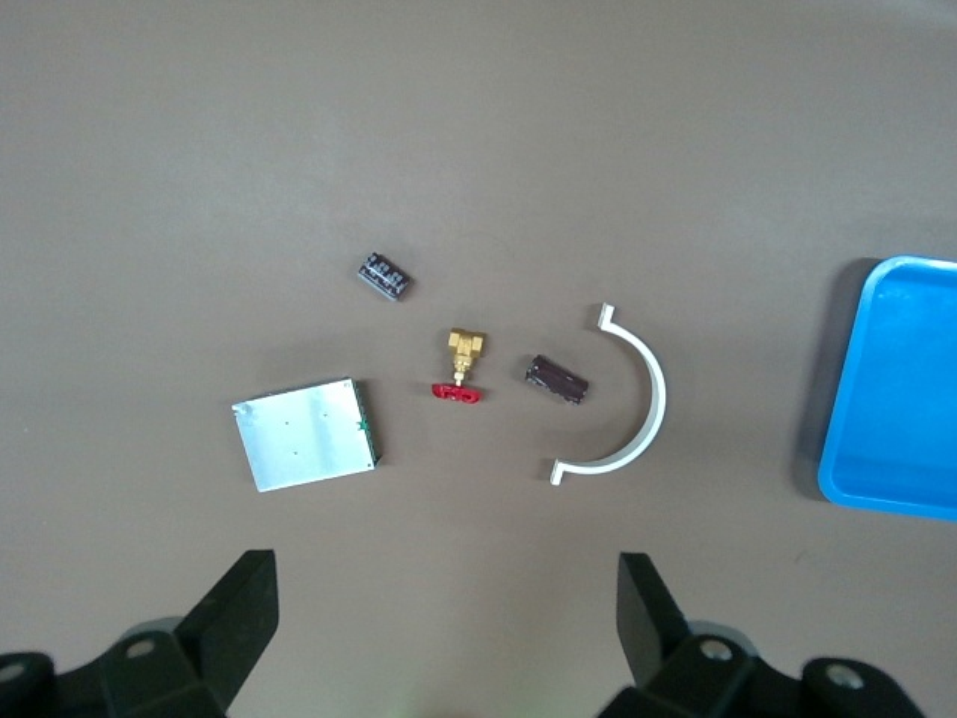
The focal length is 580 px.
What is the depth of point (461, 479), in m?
0.644
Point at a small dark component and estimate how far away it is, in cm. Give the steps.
Pixel: (543, 373)
Edge pixels: (529, 365), (585, 394)
Span in pixels = sqrt((585 - 529)**2 + (394 - 365)**2) = 63 px
Actual span ~ 6.5 cm
Depth = focal length * actual span / span in pixels = 580 * 6.5 / 63 = 59.8 cm
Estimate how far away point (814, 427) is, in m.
0.626
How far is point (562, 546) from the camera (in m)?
0.655
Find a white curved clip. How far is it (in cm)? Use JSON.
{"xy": [633, 449], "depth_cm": 61.5}
